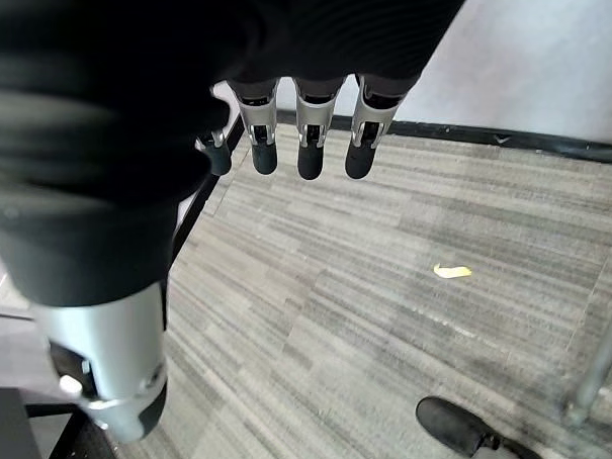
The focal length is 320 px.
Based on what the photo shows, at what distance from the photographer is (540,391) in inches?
19.74

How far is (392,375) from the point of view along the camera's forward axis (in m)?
0.603

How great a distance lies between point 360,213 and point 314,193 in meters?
0.150

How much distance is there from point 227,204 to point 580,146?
83.1 cm

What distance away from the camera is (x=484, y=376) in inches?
21.29

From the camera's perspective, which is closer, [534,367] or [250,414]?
[534,367]

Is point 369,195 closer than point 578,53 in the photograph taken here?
No

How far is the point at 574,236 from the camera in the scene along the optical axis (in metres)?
0.561

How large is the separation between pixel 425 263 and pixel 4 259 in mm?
672

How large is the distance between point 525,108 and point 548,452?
0.547 meters

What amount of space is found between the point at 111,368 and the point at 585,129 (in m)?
0.745

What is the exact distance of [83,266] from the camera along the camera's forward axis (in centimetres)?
5.3

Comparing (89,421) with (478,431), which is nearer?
(478,431)

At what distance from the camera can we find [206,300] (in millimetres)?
889

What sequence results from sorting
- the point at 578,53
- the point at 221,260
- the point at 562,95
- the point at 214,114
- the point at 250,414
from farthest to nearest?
the point at 221,260 > the point at 250,414 > the point at 562,95 > the point at 578,53 > the point at 214,114

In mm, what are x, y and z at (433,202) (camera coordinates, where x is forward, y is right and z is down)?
(695, 265, -55)

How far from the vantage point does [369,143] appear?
0.155 metres

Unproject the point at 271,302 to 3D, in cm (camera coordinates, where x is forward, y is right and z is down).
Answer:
(78.5, -8.6, 18.3)

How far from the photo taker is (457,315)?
23.36 inches

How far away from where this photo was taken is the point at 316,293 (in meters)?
0.740

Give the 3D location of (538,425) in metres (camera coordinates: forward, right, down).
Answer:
(0.487, 0.346, 0.293)

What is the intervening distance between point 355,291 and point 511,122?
1.434 feet

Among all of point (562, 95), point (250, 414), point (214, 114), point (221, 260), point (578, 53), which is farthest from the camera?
point (221, 260)
